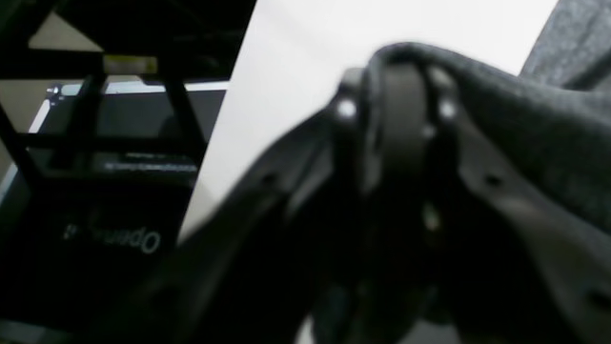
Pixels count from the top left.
### What is the Euclidean distance between point <434, 12> and point <407, 14> (mm)? No need to be exact. Leave out the unit.
21

### Of the two, point <330, 167> and point <503, 10>, which is closest to the camera?
point <330, 167>

### From where the camera sits, does point <331, 40> lie nearer than point <155, 156>?
Yes

### Point <571, 312> — depth (mm)? No need to be exact. Leave out the unit.
59

### At what distance from the camera does point <407, 14> appear (mm)? No need to be exact. Leave out the unit.
376

### Camera distance of point <434, 12> (mm)? No need to be exact. Leave out the unit.
364

